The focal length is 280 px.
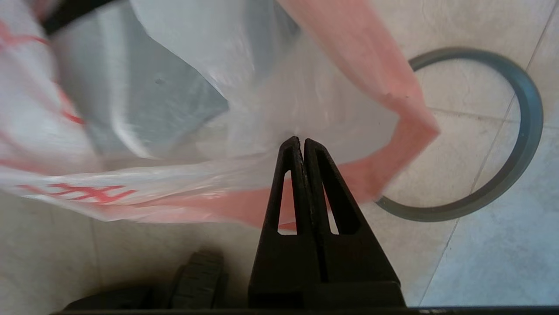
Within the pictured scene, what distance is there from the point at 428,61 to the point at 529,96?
0.143 m

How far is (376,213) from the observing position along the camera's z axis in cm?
45.2

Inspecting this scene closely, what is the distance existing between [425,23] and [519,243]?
39.7 centimetres

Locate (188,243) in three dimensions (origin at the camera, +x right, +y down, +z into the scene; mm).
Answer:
(-157, 145, 480)

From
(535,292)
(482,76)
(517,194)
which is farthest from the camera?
(535,292)

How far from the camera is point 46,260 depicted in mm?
513

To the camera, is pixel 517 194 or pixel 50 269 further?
pixel 50 269

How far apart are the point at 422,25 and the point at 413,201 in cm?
25.5

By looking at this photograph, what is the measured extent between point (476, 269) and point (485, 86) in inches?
12.66

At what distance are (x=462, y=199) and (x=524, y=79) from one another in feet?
0.607

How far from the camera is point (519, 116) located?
38.3 centimetres

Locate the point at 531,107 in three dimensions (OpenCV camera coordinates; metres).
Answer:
(0.335, -0.068, 0.370)

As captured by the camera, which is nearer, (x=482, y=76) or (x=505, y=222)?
(x=482, y=76)

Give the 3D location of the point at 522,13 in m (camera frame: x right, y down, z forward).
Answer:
(0.291, -0.174, 0.334)

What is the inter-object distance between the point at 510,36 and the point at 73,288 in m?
0.819

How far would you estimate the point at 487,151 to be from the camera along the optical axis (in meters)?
0.404

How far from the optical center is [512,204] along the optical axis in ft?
1.427

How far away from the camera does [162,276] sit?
512mm

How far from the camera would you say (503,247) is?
0.467 metres

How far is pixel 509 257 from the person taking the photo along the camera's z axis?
0.475 m

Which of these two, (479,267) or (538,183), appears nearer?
(538,183)

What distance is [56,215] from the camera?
18.69 inches

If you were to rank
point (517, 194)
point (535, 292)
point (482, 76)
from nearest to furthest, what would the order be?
point (482, 76), point (517, 194), point (535, 292)
